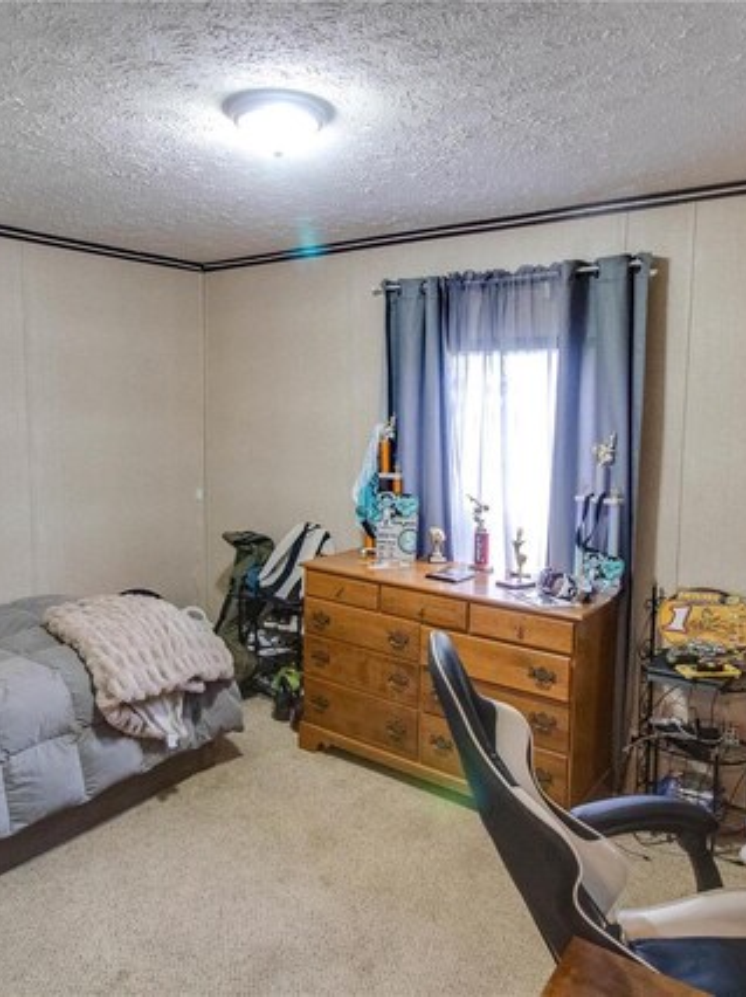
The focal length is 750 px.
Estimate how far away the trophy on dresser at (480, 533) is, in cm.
323.8
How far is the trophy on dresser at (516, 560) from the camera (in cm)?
305.3
